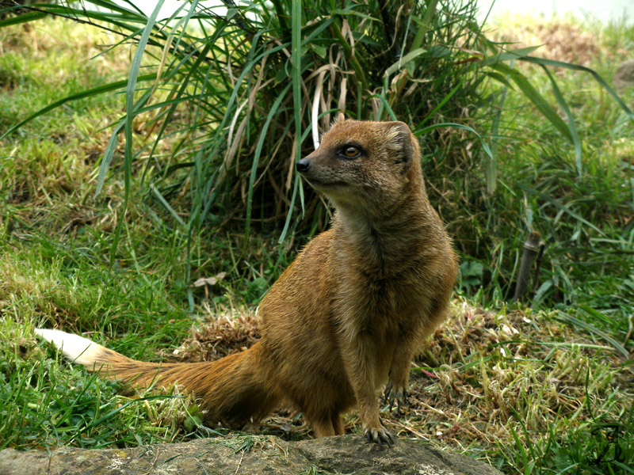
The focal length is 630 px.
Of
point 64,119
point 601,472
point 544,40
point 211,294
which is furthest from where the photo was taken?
point 544,40

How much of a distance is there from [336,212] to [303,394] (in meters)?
0.90

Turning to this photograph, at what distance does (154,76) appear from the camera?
13.7 ft

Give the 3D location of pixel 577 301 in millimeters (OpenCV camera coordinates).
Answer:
(1737, 426, 4191)

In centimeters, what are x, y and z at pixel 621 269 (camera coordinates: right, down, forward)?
(212, 22, 438)

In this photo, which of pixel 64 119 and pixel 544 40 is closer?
pixel 64 119

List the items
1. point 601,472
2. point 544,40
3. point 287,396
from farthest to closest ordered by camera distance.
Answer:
point 544,40, point 287,396, point 601,472

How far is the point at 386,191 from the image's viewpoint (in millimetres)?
2715

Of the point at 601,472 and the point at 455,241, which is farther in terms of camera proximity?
the point at 455,241

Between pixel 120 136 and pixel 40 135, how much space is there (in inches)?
25.2

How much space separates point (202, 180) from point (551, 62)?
2448mm

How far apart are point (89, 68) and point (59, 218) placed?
82.4 inches

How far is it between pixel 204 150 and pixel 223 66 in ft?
1.95

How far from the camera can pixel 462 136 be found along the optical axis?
14.9ft

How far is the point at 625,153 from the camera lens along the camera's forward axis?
526cm

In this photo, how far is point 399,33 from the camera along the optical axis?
4336 millimetres

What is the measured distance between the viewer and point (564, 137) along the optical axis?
15.2ft

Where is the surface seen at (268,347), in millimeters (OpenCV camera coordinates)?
(-237, 537, 3051)

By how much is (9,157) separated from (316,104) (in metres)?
2.31

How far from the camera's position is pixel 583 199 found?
4777 millimetres

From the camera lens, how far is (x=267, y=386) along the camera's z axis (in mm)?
3094

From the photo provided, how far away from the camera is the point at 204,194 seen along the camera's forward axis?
164 inches

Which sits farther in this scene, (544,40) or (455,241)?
(544,40)
